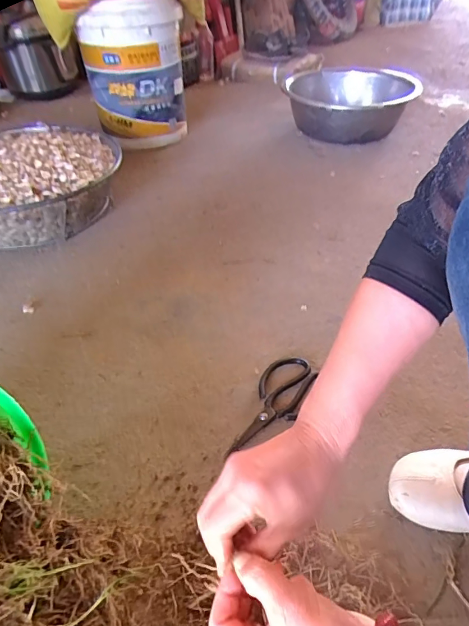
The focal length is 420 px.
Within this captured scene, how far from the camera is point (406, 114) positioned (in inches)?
56.91

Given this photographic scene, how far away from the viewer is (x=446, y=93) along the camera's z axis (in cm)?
166.3

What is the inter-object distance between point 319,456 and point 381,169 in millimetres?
1056

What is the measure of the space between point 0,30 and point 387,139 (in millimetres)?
1429

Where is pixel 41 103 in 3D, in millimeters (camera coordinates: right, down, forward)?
(-752, -818, 1666)

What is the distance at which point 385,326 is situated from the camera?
34.1 cm

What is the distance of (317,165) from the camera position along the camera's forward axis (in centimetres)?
122.1

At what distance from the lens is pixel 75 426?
57.5 cm

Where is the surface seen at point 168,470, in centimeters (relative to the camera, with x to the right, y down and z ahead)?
(-8.2, 19.7, 52.1)

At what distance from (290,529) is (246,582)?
0.165 feet

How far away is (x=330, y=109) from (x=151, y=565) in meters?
1.230

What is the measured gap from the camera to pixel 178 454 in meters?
0.539

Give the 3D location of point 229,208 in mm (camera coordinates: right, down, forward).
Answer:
(-12, -251, 1011)

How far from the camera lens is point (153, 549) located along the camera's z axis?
0.454 meters

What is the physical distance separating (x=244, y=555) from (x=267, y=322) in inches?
18.30

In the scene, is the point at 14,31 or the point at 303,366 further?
the point at 14,31

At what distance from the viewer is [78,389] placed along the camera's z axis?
2.073 ft

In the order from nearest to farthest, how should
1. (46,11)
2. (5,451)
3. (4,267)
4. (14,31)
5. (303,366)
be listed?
(5,451), (303,366), (4,267), (46,11), (14,31)

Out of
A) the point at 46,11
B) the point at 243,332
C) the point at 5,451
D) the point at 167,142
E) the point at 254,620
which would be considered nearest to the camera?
the point at 254,620

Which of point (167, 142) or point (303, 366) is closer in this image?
point (303, 366)

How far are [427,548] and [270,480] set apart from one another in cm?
27.8

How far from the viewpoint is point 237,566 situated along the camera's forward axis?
0.908ft

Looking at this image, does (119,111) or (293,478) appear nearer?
(293,478)
